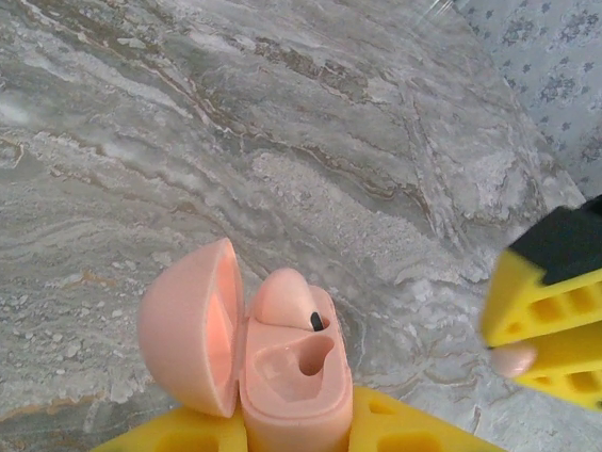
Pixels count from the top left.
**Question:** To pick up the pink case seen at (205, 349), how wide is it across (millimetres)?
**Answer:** It's about 45 millimetres across.

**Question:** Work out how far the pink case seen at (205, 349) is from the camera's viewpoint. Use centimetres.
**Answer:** Approximately 6.4 centimetres.

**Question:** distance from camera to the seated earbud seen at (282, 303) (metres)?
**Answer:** The depth is 0.088 metres.

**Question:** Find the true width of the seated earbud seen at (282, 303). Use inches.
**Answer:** It measures about 0.5 inches.

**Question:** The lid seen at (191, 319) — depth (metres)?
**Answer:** Its depth is about 0.068 metres.

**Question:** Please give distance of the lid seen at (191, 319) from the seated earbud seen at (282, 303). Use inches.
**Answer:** I get 1.0 inches.

